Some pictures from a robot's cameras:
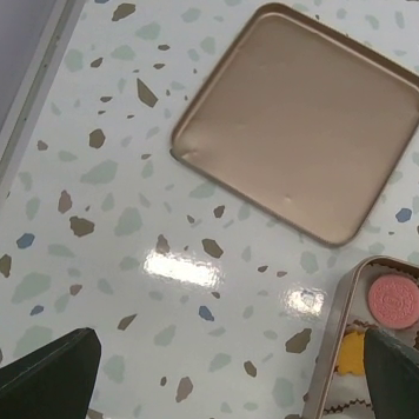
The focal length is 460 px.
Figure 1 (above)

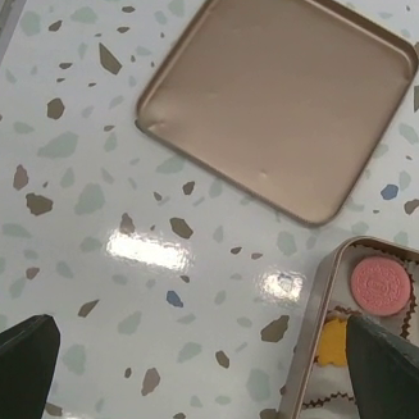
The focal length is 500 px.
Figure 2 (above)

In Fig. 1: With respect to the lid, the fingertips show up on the left side of the frame.
